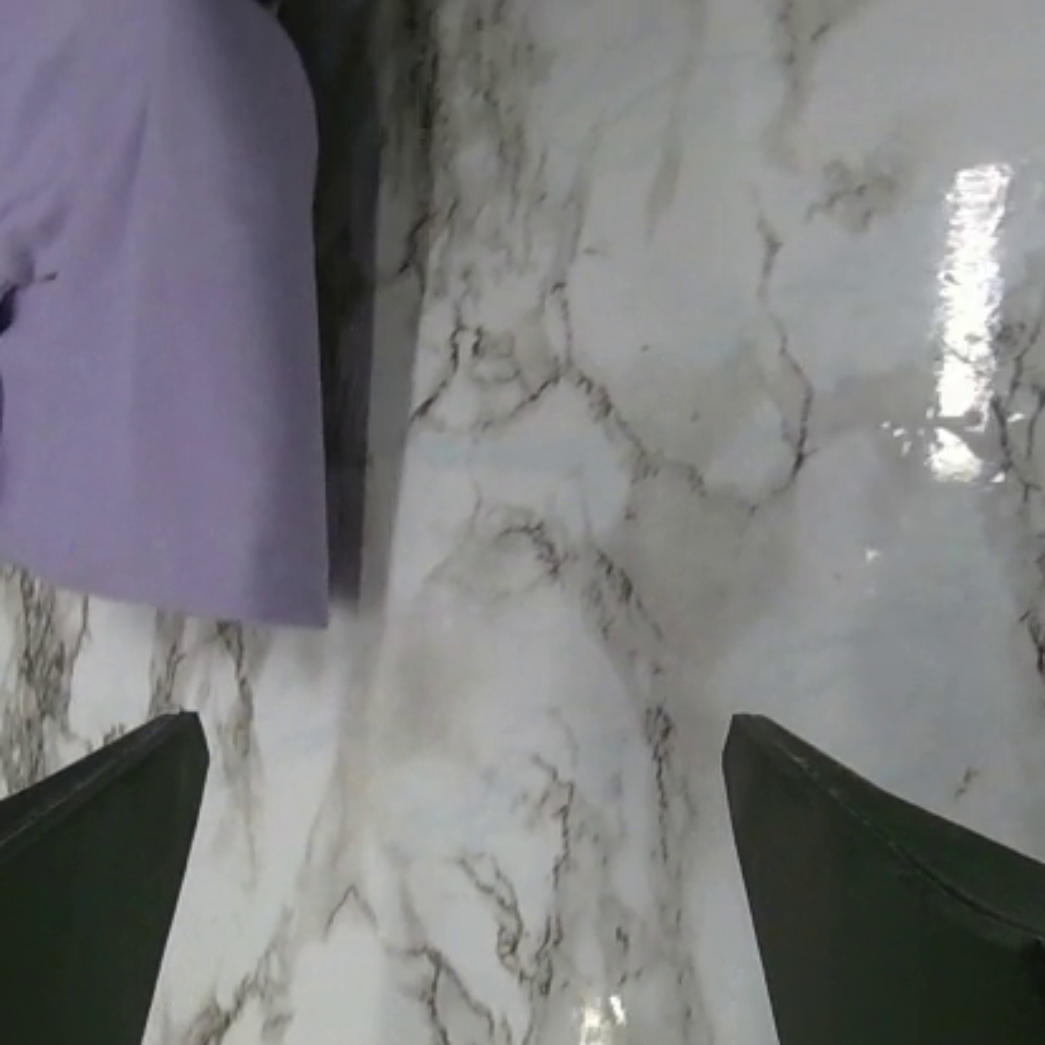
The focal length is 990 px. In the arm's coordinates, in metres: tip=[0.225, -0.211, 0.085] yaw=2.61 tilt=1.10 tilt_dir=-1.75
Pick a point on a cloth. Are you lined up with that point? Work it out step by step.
Cloth: pixel (26, 248)
Spot straight below the gripper: (663, 736)
Gap right in the image ≈ -0.237 m
Gap up in the image ≈ 0.172 m
Image right, in the arm's axes = (cos(yaw), sin(yaw)) = (cos(2.61), sin(2.61)) = (-0.862, 0.507)
Image up, in the arm's axes = (-sin(yaw), cos(yaw)) = (-0.507, -0.862)
Move = gap right × image right + gap up × image up = -0.237 × (-0.862, 0.507) + 0.172 × (-0.507, -0.862) = (0.117, -0.268) m
Target = tip + move = (0.225, -0.211) + (0.117, -0.268) = (0.342, -0.479) m
Length of the move = √(0.117² + (-0.268)²) = 0.292 m
Lined up (within 0.02 m)? 0.292 ≥ 0.02, so no
